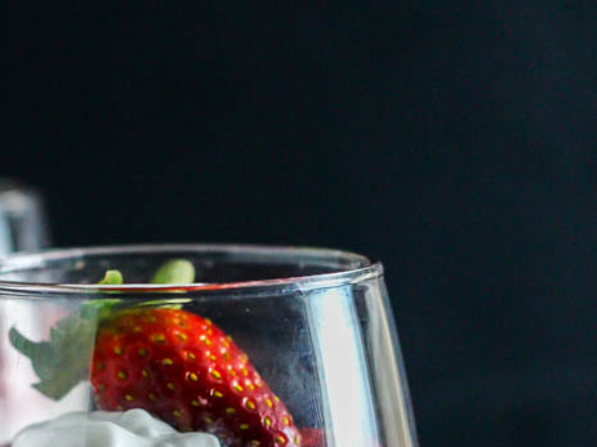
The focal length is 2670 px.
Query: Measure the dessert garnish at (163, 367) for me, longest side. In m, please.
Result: 0.049 meters
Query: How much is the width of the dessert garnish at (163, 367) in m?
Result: 0.024 meters
